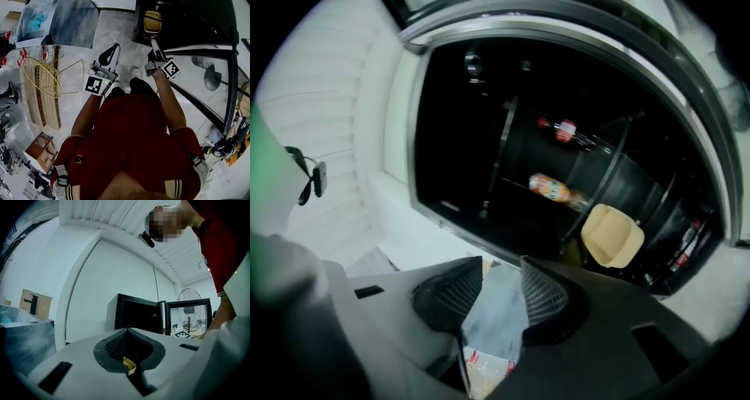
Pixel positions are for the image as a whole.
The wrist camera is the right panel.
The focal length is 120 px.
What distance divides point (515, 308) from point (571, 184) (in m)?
0.694

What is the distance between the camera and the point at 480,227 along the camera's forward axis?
25.9cm

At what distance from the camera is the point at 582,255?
263 millimetres

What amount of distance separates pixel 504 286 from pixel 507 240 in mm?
582

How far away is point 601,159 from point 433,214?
1.812ft

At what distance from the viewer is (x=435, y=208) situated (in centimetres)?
26.2

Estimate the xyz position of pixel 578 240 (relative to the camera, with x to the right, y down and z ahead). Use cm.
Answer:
(22.9, 12.4, 30.0)

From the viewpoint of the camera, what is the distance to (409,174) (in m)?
0.231

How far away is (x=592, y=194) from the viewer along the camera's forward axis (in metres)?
0.386

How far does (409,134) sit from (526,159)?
0.359 metres

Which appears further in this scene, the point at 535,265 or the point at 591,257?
the point at 591,257

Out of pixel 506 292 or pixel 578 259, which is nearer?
pixel 578 259

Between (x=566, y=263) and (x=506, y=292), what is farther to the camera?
(x=506, y=292)

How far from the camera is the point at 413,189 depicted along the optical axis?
0.245 metres

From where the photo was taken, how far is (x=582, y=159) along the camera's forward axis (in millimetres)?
360

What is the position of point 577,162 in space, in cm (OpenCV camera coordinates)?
(27.0, -12.9, 37.0)

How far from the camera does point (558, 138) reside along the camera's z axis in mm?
297
